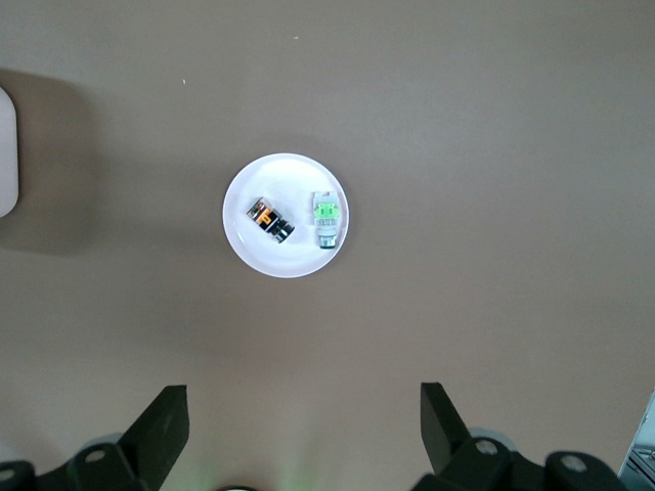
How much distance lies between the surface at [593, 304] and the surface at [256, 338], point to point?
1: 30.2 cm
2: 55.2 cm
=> 2
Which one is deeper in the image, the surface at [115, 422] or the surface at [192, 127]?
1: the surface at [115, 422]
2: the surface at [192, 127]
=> 1
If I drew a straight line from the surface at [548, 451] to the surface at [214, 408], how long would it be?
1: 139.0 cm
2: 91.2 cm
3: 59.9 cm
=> 3
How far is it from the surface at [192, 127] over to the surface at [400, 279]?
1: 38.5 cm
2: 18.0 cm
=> 1
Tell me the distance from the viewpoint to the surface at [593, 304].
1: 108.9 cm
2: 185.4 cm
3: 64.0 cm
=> 3
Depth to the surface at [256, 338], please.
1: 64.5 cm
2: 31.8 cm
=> 1
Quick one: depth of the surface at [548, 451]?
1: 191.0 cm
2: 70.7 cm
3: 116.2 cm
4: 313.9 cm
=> 2
